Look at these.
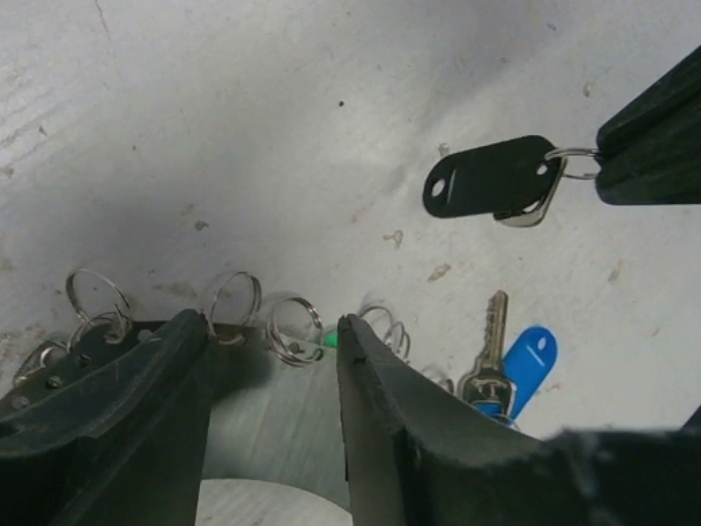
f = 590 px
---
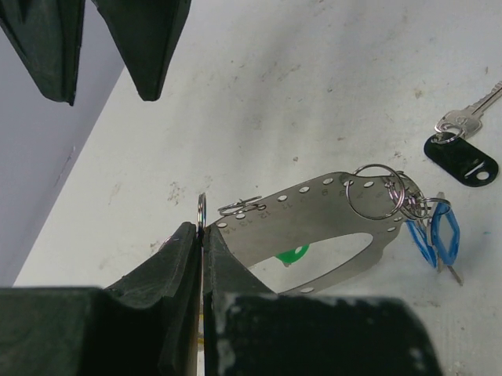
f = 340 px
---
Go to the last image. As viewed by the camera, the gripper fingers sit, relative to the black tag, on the left.
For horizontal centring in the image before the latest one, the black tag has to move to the left.
